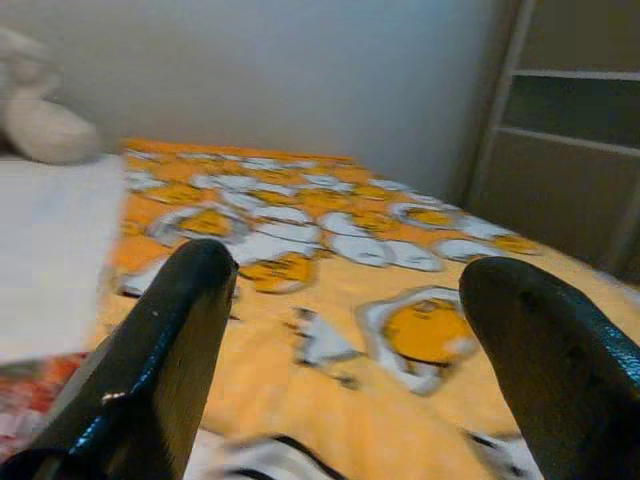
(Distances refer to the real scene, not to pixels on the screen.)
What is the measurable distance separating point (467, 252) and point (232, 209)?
1.519 feet

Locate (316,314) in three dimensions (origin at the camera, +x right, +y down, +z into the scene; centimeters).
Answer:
(-0.3, 8.7, 46.0)

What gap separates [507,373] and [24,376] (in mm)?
425

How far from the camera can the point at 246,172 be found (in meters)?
1.100

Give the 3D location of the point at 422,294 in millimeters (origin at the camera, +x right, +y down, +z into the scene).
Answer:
(149, 83, 587)

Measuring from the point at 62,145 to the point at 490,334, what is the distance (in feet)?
3.664

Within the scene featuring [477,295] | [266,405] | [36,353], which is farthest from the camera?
[36,353]

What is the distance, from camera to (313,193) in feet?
3.288

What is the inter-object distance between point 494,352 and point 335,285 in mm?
495

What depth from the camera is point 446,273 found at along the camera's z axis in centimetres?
66.5

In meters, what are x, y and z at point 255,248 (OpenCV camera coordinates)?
(-0.105, 0.019, 0.672)

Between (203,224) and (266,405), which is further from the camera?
(203,224)

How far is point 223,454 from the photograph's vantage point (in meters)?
0.308

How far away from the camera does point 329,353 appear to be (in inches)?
15.50

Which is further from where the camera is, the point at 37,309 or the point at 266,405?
the point at 37,309

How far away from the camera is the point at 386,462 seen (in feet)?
0.984

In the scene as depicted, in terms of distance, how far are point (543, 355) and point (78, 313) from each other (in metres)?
0.510

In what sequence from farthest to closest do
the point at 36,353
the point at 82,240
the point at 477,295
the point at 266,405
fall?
the point at 82,240 > the point at 36,353 > the point at 266,405 > the point at 477,295

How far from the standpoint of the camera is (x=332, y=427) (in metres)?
0.316

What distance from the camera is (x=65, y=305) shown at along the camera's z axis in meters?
0.479

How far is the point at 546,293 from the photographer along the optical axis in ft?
0.251

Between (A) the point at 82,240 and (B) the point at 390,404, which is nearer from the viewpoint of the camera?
(B) the point at 390,404
